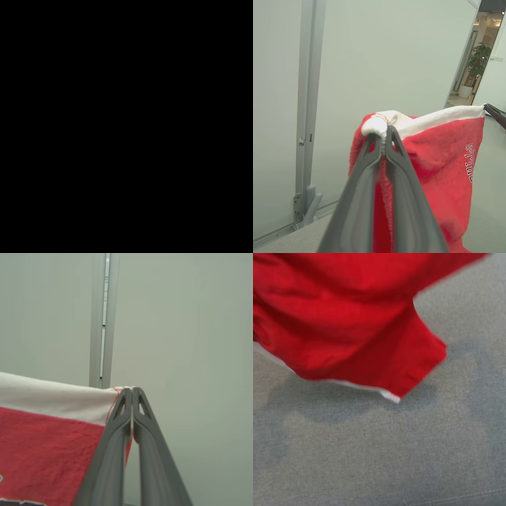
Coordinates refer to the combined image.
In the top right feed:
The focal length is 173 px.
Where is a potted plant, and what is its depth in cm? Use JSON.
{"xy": [475, 65], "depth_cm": 402.0}
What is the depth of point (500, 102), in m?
3.246
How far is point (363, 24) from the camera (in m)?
0.629
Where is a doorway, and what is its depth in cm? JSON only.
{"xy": [488, 32], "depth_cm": 376.4}
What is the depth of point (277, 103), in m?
0.533
